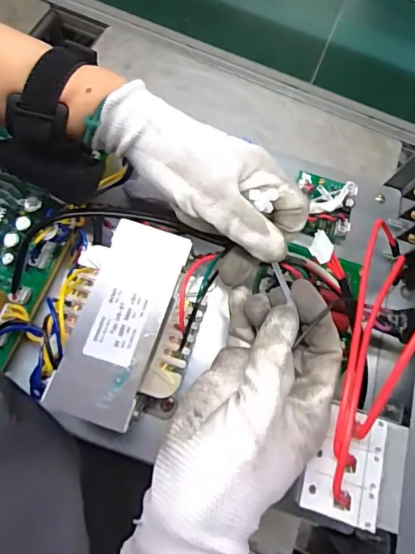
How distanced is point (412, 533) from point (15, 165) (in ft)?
0.996

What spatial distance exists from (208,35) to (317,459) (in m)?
0.757

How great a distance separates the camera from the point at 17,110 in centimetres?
25.5

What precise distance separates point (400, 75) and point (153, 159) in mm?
725

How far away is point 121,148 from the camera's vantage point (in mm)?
272

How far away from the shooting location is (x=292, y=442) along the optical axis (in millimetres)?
275

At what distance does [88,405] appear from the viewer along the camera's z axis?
31.1 centimetres

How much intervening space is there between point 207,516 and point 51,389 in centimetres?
11.3

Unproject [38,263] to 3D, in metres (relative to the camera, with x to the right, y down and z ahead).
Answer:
(-0.134, -0.023, 0.390)

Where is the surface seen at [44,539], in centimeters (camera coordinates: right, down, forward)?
(-7.1, 10.2, 26.3)

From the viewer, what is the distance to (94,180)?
31.8 cm

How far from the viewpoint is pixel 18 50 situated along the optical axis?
0.790ft

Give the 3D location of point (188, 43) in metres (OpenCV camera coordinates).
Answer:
(-0.043, -0.448, 0.763)

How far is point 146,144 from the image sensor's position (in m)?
0.261

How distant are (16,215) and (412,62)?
766mm

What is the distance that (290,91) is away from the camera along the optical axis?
75.8 cm

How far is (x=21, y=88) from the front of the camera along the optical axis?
0.249 metres
